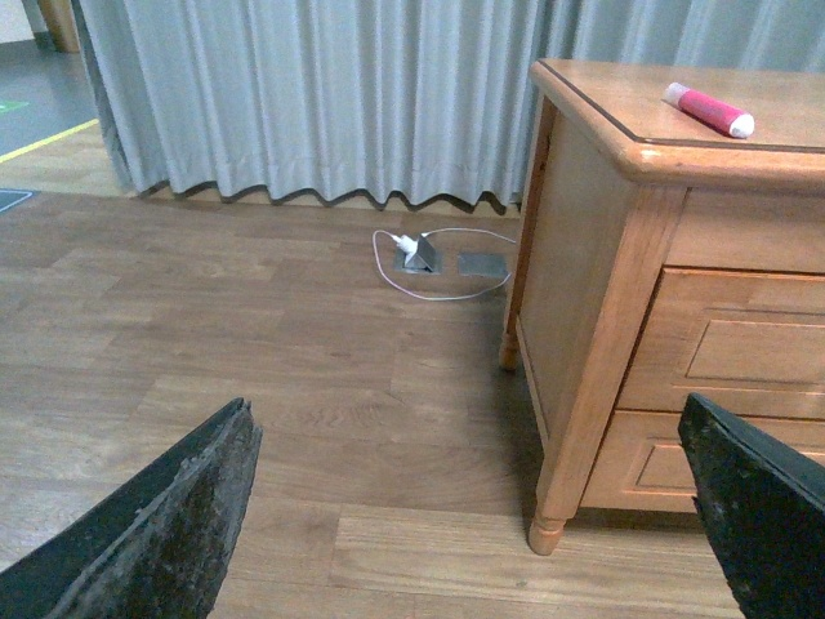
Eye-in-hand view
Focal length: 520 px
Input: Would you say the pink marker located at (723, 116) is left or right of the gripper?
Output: right
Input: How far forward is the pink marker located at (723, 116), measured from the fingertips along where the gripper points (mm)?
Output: 309
